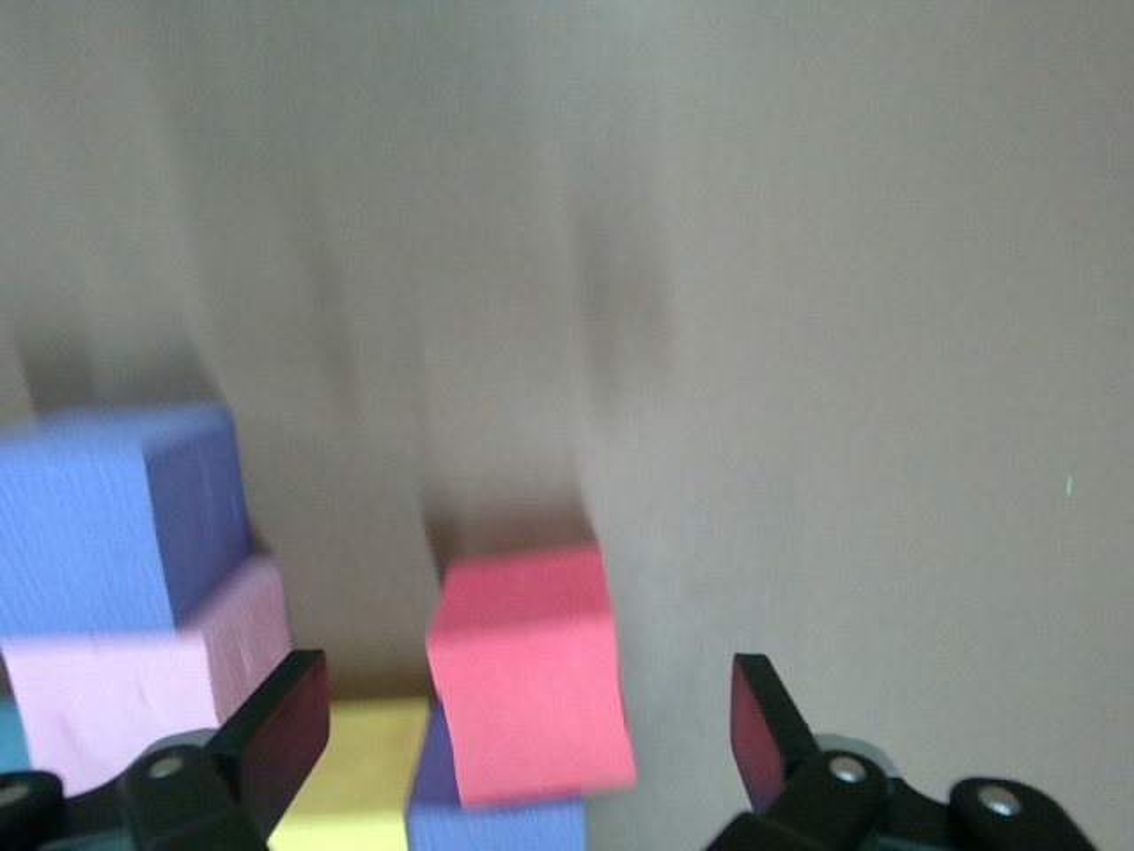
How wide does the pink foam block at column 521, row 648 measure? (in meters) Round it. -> 0.06 m
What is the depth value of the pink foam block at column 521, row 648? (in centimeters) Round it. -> 21 cm
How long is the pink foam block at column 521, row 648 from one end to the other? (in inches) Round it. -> 3 in
